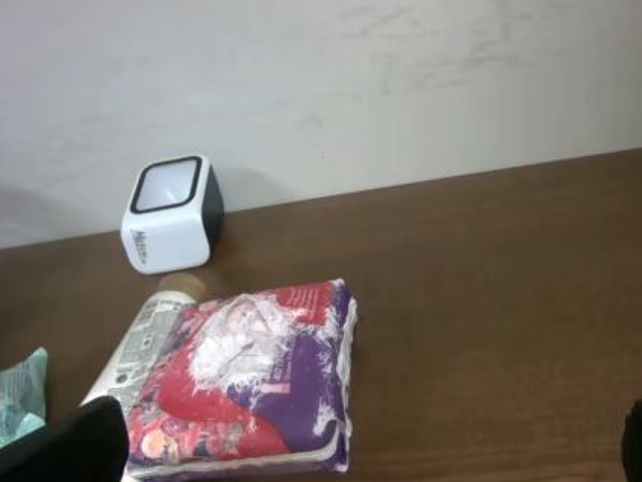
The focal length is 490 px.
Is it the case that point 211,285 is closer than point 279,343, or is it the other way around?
point 279,343

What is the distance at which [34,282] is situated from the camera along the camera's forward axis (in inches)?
24.00

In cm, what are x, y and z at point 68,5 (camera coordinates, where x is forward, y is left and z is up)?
(56.2, 27.2, 25.7)

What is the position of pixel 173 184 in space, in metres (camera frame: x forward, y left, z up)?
(0.566, 0.162, 0.063)

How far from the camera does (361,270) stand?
1.525 ft

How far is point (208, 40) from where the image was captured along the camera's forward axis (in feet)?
1.845

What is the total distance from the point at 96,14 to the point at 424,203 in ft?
1.375

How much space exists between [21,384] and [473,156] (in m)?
0.502

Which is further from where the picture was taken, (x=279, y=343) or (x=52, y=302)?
(x=52, y=302)

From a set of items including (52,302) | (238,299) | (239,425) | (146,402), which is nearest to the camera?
(239,425)

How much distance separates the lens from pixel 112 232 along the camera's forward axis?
2.287 feet

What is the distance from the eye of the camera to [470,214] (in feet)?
1.681

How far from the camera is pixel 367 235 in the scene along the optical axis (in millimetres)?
523

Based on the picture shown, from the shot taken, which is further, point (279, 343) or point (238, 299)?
point (238, 299)

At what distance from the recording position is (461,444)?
10.84 inches

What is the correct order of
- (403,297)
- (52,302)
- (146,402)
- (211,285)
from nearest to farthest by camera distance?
(146,402), (403,297), (211,285), (52,302)

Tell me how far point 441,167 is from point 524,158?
10.3 cm

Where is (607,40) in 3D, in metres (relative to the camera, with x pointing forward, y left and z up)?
(0.509, -0.315, 0.221)

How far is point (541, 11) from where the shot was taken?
50.5 centimetres

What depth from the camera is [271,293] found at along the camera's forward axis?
0.350m

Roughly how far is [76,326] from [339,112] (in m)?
0.360

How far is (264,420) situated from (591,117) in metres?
0.514

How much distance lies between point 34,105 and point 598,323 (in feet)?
2.143
